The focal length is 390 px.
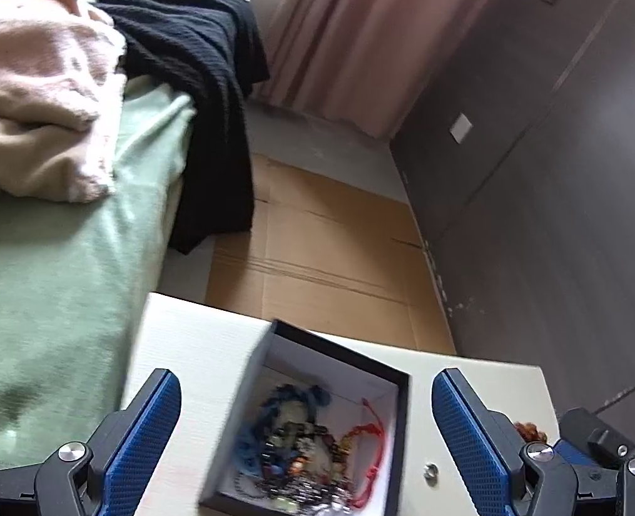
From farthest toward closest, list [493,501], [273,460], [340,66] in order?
[340,66] > [273,460] > [493,501]

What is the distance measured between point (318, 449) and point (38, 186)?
0.300 metres

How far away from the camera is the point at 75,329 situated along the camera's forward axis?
22.3cm

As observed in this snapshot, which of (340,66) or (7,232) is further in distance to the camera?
(340,66)

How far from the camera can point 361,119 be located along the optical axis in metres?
1.557

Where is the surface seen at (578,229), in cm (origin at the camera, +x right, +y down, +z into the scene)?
(58.8, -6.9, 72.3)

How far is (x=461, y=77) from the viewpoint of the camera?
1266mm

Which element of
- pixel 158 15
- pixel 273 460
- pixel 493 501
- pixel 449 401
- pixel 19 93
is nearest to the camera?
pixel 493 501

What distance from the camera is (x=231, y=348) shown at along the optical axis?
269mm

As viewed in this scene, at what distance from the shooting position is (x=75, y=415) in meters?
0.189

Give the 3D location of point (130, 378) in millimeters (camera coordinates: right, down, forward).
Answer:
(-121, 77, 220)

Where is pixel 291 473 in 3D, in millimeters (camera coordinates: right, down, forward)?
(-15, 130, 207)

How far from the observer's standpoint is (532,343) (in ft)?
2.551

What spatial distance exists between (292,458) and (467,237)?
101.2cm

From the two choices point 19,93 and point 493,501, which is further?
point 19,93

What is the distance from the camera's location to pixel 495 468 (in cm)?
7.2

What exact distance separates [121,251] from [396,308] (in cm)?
84.6

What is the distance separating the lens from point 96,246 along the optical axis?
276mm

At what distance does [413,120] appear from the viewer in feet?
5.056

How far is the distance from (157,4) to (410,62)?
3.246ft

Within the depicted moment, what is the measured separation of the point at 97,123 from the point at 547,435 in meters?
0.578

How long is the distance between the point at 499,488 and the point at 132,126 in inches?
17.95
